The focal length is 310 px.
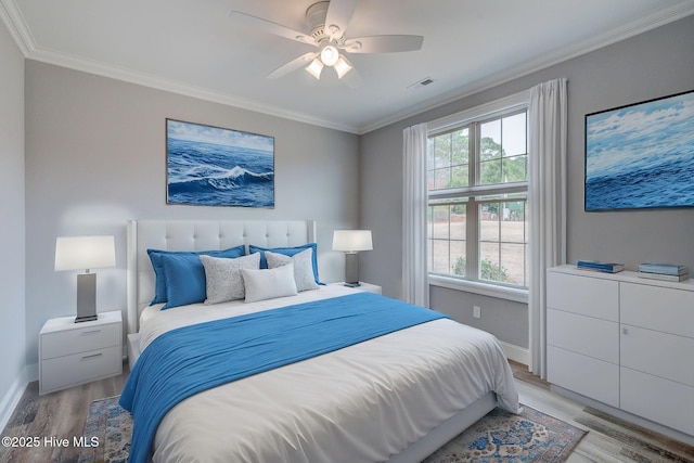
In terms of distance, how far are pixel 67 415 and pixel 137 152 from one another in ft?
7.23

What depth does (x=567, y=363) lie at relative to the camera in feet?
7.75

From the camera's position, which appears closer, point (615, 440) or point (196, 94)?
point (615, 440)

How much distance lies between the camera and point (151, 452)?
1228 millimetres

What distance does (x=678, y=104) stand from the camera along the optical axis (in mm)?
2076

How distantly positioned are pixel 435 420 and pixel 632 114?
251cm

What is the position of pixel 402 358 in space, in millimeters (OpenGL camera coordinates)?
(292, -664, -1641)

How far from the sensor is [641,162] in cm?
222

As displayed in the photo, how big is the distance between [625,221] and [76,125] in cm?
453

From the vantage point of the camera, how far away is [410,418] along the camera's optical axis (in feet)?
4.85

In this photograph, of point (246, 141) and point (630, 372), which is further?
point (246, 141)

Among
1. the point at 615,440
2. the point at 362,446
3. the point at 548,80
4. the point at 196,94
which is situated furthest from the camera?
the point at 196,94

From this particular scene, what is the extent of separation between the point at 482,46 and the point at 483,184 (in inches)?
51.6

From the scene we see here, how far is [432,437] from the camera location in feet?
5.49

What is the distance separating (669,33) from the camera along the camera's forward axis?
83.7 inches

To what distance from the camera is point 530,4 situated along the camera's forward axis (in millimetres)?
2035

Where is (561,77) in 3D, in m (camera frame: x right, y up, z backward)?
(1.81, 1.30, -2.64)

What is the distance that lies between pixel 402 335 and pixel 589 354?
1.44m

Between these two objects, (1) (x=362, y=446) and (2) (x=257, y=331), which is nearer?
(1) (x=362, y=446)

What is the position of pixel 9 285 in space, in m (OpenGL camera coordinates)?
(-2.38, -0.38, -2.21)

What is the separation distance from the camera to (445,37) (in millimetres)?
2375

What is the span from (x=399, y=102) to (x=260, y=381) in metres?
3.32

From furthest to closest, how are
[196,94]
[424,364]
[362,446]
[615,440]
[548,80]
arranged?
[196,94] → [548,80] → [615,440] → [424,364] → [362,446]
